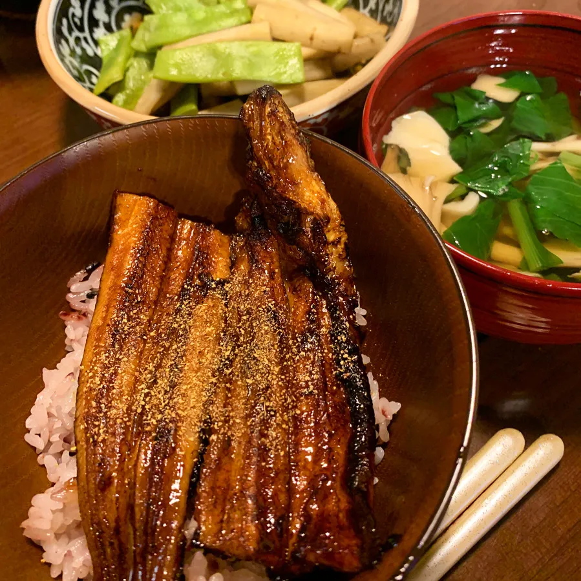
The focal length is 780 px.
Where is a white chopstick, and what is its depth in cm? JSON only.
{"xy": [483, 472], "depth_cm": 23.4}
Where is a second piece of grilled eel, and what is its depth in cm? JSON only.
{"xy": [329, 335], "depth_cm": 22.4}
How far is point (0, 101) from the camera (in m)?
0.345
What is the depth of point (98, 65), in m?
0.323
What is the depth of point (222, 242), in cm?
24.4
